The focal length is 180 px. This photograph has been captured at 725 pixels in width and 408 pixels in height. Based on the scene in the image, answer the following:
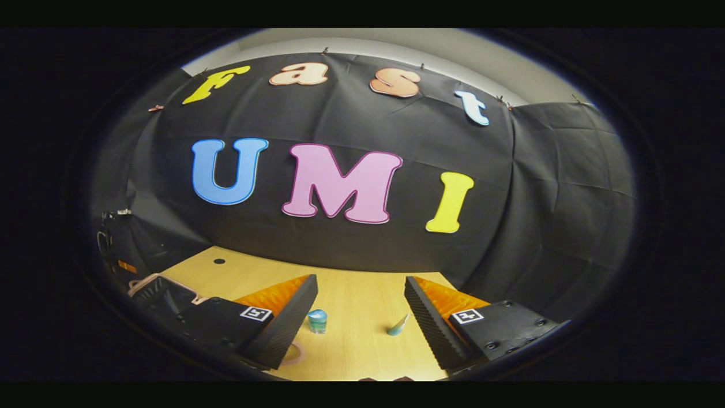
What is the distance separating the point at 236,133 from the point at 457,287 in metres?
1.435

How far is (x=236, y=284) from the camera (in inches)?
18.41

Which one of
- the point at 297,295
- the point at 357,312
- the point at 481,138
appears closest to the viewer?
the point at 297,295

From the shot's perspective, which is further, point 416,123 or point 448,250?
point 448,250

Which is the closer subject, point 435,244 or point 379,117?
point 379,117

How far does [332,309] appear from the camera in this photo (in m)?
0.467

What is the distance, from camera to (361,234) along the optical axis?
654 mm

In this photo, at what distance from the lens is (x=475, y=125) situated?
57.8 cm

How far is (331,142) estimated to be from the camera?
21.57 inches

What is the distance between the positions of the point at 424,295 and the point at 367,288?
0.597m

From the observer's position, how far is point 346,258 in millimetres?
686

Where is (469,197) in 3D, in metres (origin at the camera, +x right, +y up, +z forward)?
(0.468, 0.046, 0.659)

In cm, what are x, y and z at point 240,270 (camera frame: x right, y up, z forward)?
(-54.1, -31.9, 56.5)

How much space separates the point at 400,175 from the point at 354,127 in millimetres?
250

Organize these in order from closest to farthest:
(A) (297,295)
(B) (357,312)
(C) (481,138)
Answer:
1. (A) (297,295)
2. (B) (357,312)
3. (C) (481,138)

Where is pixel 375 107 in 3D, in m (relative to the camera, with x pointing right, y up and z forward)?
(0.047, 0.404, 0.535)

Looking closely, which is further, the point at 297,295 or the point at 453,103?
the point at 453,103

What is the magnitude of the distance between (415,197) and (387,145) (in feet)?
0.791

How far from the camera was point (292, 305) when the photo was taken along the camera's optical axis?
0.081m

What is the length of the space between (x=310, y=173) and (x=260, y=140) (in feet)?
0.806

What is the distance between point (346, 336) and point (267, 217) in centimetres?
54.6

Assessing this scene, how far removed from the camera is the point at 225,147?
468mm

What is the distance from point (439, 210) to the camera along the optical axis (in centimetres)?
66.1
